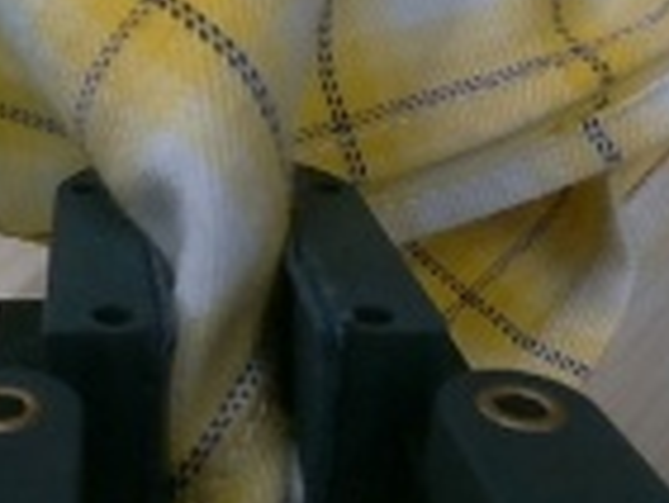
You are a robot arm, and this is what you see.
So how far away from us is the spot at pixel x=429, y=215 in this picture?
roughly 11.6 centimetres
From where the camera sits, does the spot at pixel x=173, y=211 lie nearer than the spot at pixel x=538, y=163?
yep
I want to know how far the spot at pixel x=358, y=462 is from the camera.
roughly 8.2 centimetres
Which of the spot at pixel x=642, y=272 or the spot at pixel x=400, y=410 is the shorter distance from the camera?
the spot at pixel x=400, y=410
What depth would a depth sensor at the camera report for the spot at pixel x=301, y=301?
roughly 8.5 centimetres
